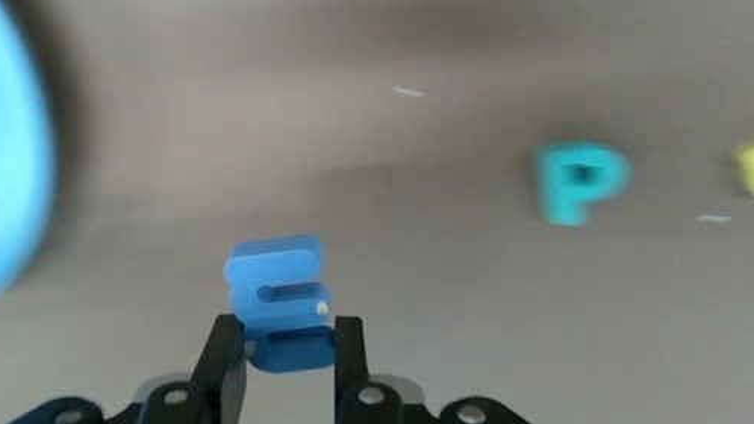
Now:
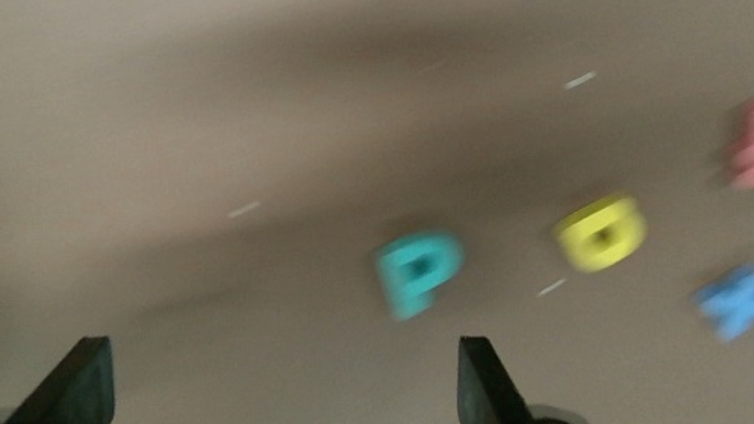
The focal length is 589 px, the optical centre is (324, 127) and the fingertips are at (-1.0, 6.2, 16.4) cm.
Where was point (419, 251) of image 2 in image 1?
[581, 157]
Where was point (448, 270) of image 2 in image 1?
[611, 180]
